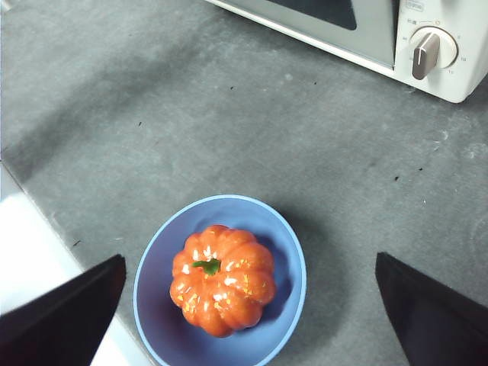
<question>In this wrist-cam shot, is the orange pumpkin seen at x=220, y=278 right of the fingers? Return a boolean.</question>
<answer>false</answer>
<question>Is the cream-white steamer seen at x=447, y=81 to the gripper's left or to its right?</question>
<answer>right</answer>
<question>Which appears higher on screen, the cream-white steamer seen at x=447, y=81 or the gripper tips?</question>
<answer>the cream-white steamer seen at x=447, y=81</answer>
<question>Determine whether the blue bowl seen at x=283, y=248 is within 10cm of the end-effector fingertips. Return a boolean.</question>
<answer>false</answer>
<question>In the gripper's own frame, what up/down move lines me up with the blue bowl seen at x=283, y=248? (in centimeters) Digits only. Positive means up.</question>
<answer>-8.4</answer>
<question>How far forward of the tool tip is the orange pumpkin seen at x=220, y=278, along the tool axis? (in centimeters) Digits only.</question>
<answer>10.4</answer>
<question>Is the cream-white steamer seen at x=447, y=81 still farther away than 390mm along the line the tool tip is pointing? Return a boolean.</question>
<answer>false</answer>
